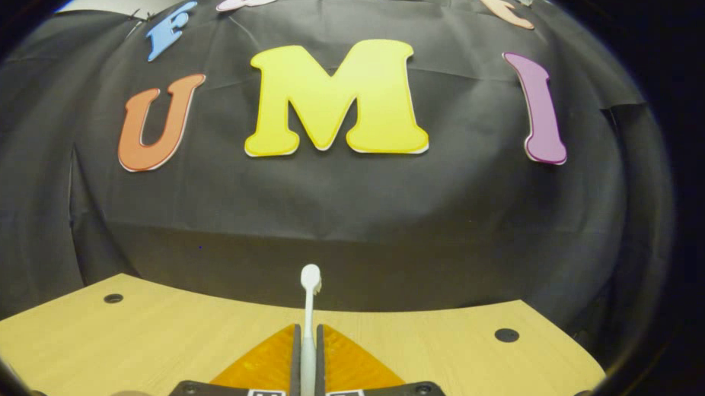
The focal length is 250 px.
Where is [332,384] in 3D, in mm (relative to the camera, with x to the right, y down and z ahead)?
(-4, 85, 71)

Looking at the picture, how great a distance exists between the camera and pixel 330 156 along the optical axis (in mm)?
447

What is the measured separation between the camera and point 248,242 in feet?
1.428

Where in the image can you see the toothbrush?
[308,307]

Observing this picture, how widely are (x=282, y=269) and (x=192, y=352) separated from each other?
9.97 inches

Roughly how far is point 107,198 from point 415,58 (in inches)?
36.20

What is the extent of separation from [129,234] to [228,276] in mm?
343

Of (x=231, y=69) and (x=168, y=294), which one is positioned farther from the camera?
(x=231, y=69)

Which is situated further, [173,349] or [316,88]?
[316,88]

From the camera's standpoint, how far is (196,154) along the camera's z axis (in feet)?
1.493

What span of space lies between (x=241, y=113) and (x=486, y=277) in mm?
656

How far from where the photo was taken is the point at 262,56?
46.6 centimetres

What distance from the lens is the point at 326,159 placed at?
17.61 inches

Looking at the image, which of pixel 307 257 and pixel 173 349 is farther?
pixel 307 257

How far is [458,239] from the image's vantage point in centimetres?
42.9

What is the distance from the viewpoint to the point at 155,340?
24.3 centimetres

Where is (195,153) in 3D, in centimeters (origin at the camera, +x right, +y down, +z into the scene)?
(-34.3, -12.3, 45.5)

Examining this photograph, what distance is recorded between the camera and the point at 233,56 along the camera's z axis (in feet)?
1.562
